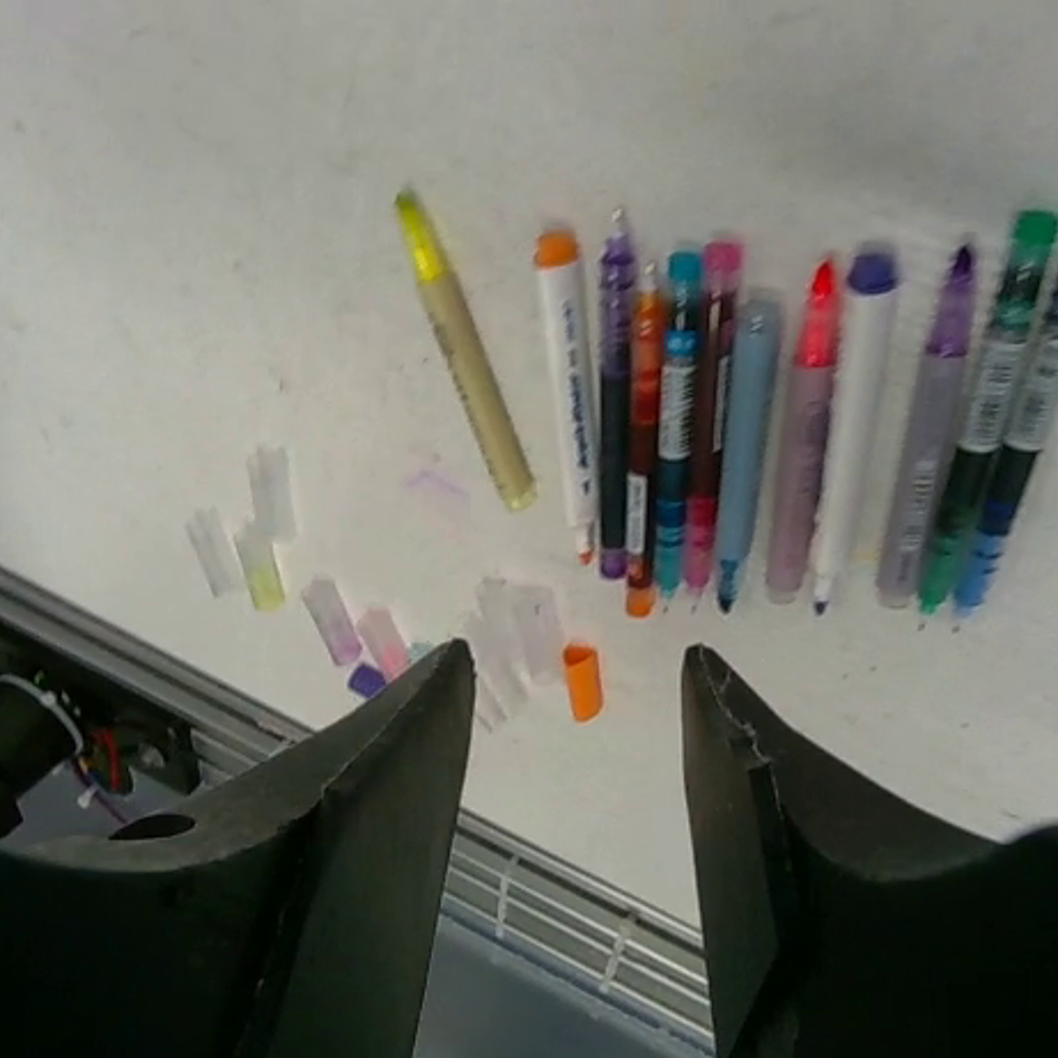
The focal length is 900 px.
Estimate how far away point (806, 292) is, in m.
0.235
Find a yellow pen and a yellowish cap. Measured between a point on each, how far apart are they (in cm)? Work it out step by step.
Yellow pen: at (441, 297), depth ≈ 27.4 cm
Yellowish cap: at (425, 253), depth ≈ 27.0 cm
Gap in the image plane ≈ 1.3 cm
Depth gap = 27.4 − 27.0 = 0.4 cm
Total distance = √(gap in the image plane² + depth gap²) = √(1.3² + 0.4²) = 1.4 cm
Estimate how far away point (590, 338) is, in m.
0.269
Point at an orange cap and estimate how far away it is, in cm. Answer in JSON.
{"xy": [579, 659], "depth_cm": 34.3}
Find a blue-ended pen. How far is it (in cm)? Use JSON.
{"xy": [758, 322], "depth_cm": 23.9}
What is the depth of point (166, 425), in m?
0.376
